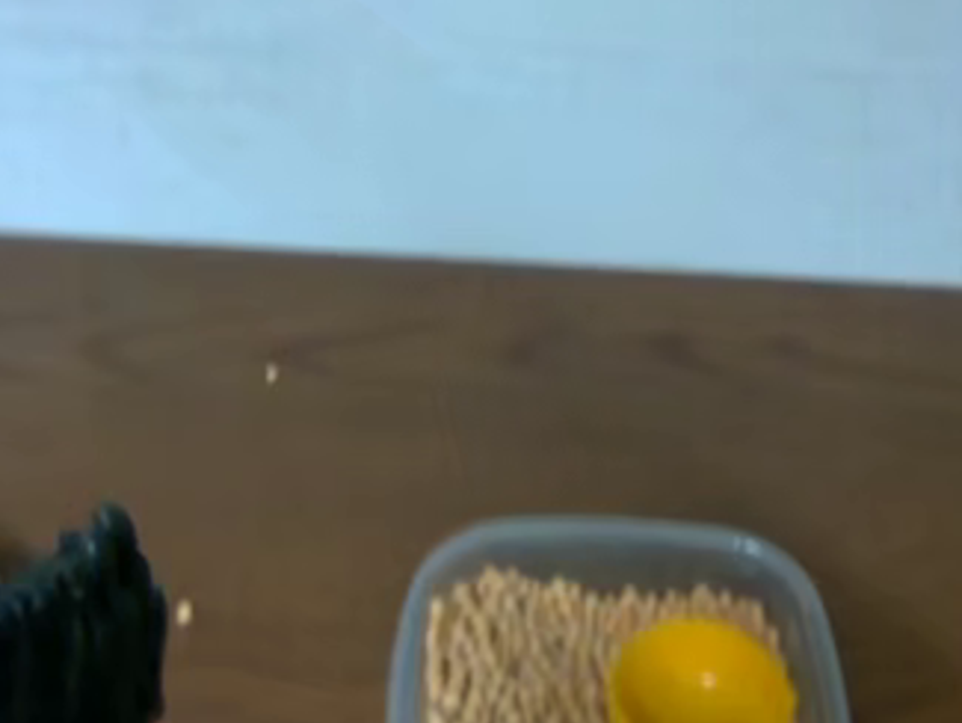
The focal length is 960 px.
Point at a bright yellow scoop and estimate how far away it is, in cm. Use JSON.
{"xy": [703, 697], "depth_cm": 35.1}
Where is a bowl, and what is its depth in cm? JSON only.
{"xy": [605, 549], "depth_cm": 39.0}
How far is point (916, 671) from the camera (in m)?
0.43
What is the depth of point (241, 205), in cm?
62.1
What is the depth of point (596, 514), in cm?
48.7
